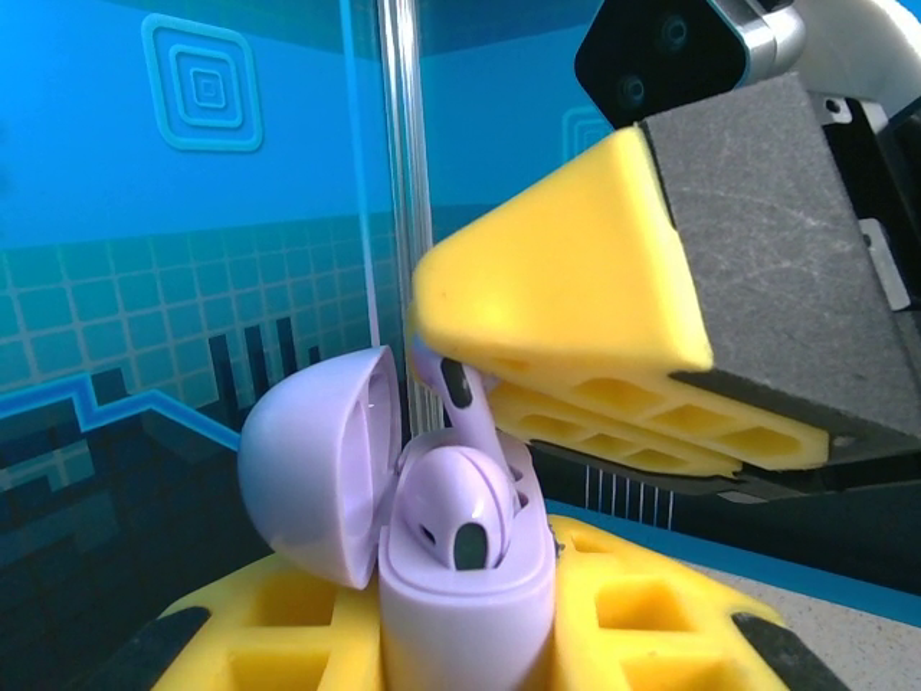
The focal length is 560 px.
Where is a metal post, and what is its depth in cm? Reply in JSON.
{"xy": [403, 189], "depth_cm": 76.4}
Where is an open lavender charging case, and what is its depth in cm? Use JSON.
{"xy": [462, 603], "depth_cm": 5.6}
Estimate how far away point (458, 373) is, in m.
0.08
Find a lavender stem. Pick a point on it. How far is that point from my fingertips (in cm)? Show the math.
Where the fingertips would meet: at (468, 550), depth ≈ 9.3 cm
Lavender stem: at (458, 399), depth ≈ 7.9 cm
Forward = object depth - fingertip depth = 7.9 - 9.3 = -1.4 cm
Right of the fingertips ≈ -0.2 cm
Down from the fingertips ≈ -2.6 cm
Total distance = √(forward² + right² + down²) = √((-1.4)² + (-0.2)² + (-2.6)²) = 3.0 cm
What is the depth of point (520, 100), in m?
0.68
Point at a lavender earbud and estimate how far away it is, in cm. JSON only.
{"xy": [464, 511], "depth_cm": 6.1}
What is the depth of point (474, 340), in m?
0.07
